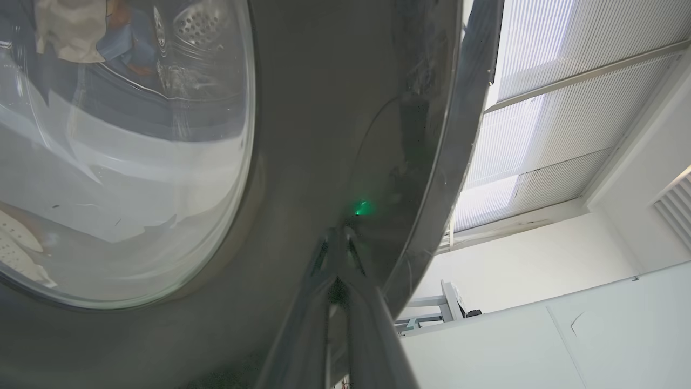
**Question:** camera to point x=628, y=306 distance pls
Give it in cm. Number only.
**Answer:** 88.2

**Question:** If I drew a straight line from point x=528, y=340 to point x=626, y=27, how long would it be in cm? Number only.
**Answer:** 140.7

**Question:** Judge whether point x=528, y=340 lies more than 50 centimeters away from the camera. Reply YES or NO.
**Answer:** YES.

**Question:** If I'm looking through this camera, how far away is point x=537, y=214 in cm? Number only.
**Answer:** 184.2

